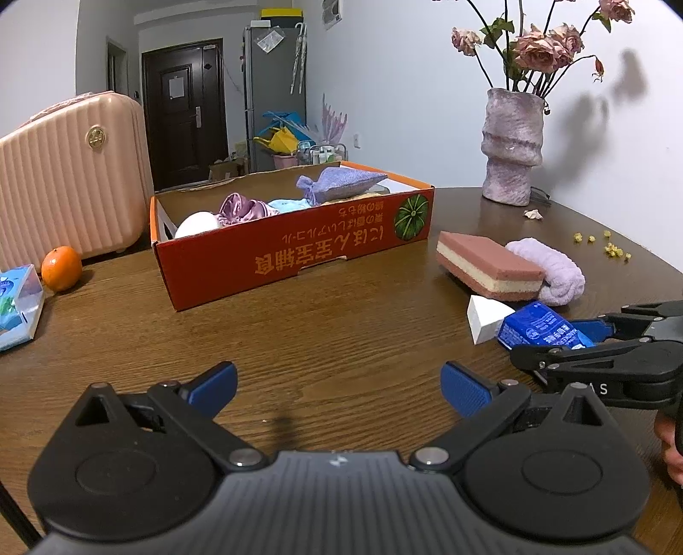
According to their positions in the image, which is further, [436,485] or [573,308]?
[573,308]

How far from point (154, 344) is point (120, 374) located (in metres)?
0.04

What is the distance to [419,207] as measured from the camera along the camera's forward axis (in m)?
0.38

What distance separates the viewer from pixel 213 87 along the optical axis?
3.55m

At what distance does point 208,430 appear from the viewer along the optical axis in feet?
0.22

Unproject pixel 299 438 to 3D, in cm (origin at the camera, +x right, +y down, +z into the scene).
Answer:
(-2.4, 8.8, 16.9)

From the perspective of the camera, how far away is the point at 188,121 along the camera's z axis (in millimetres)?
3664

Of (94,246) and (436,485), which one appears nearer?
(436,485)

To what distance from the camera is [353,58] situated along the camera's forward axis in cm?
156.6

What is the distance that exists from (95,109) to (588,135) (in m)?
0.93

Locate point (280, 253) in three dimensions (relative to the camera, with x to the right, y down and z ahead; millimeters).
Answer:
(-58, -31, 305)

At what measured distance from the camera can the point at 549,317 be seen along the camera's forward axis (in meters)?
0.22

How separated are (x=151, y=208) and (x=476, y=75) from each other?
1024 mm

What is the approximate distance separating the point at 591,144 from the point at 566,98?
13.2cm

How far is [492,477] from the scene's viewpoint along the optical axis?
1.93 inches

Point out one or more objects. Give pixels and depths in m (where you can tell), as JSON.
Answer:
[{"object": "round dark wooden table", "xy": [299, 342], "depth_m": 0.242}, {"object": "tall grey fridge", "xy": [273, 94], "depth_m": 2.474}, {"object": "dark panelled entrance door", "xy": [183, 107], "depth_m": 3.526}, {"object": "pink ribbed hard-shell suitcase", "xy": [72, 179]}]

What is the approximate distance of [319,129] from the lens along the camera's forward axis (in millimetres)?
2376

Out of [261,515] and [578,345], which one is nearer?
[261,515]
